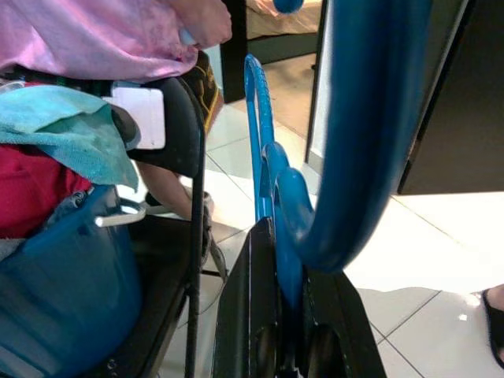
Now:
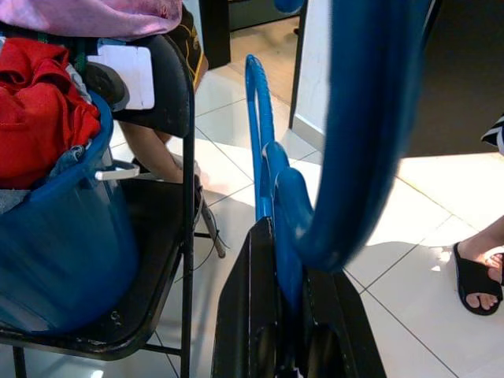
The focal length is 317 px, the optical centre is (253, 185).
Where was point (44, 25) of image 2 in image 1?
[61, 69]
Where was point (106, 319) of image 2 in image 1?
[103, 368]
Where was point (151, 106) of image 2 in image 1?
[162, 146]
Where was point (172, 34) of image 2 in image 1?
[186, 76]
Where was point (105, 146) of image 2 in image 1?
[110, 189]
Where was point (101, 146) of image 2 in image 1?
[106, 190]
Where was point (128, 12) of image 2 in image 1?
[143, 56]
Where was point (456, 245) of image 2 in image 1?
[485, 292]
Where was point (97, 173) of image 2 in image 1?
[97, 219]
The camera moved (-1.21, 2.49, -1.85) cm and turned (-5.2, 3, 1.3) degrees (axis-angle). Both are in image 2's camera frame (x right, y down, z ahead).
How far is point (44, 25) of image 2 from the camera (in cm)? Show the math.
Match in image 1: (61, 69)
Lens distortion: small
Corrected for the turn = (61, 69) rotated by (5.2, -3, -1.3) degrees = (26, 35)
Parallax in x = 26 − 44 = -18 px
Pixels from centre = 26 − 253 = -227 px
Depth = (focal length × move right − pixels from centre × move ahead) / parallax = (317 × (-1.21) − (-227) × (-1.85)) / (-18) = (-383.57 − 419.95) / (-18) = -803.52 / (-18) = 44.6 cm
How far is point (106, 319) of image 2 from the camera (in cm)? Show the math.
Match in image 1: (103, 368)
Lens distortion: small
Corrected for the turn = (103, 368) rotated by (5.2, -3, -1.3) degrees = (94, 339)
Parallax in y = 339 − 319 = 20 px
Pixels from centre = 339 − 185 = 154 px
Depth = (focal length × move down − pixels from centre × move ahead) / parallax = (317 × 2.49 − 154 × (-1.85)) / 20 = (789.33 − (-284.9)) / 20 = 1074.23 / 20 = 53.7 cm
